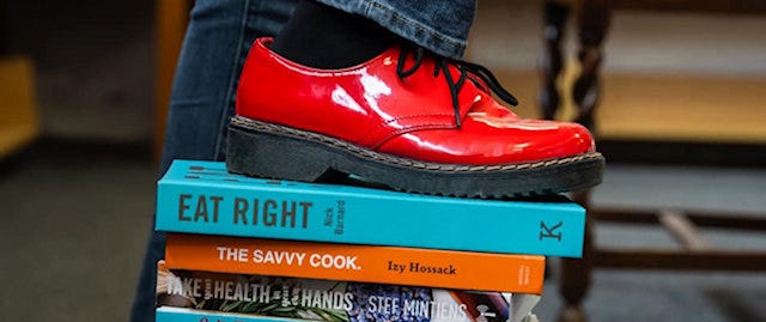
The camera sees the shoelace bow @ (449, 77) at a depth of 0.947 m.
The camera sees pixel (238, 159) at a depth of 0.925 m.
The range from the camera to pixel (408, 236) is 0.875 m.
Seen from the camera, the teal book @ (360, 214) lies at a depth of 0.869 m.
Along the camera's viewing axis, the red patent leather shoe @ (399, 128) is 0.929 m out.
